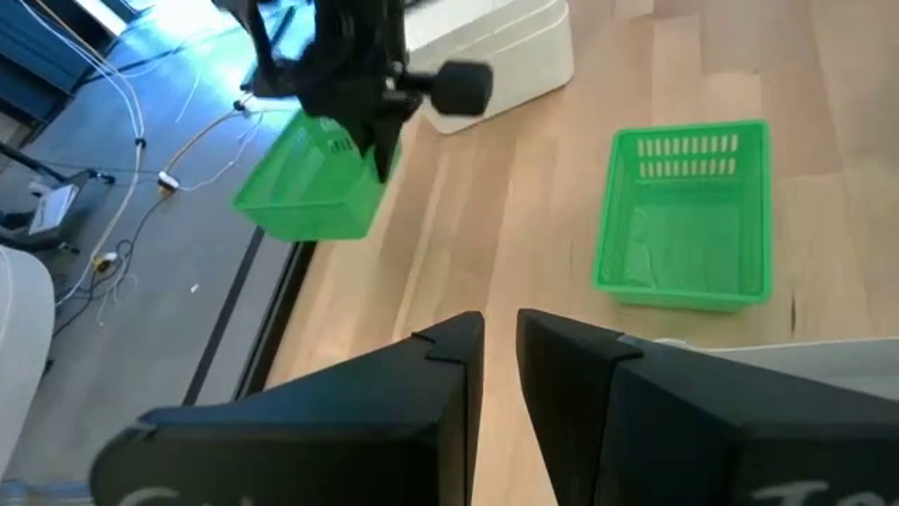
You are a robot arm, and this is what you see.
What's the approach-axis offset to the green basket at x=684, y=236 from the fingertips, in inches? 9.7 in
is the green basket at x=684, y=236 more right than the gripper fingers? yes
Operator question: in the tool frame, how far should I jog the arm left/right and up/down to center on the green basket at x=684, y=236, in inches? right 6.8 in, down 2.1 in
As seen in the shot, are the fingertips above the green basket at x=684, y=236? no
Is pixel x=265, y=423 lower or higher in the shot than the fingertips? lower
